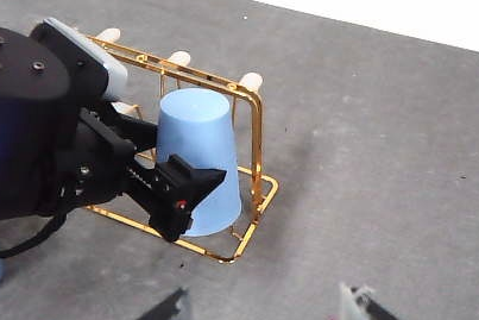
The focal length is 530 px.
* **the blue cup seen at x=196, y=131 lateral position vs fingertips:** Left 5.6 cm.
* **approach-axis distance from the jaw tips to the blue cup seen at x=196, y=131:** 25.9 cm.
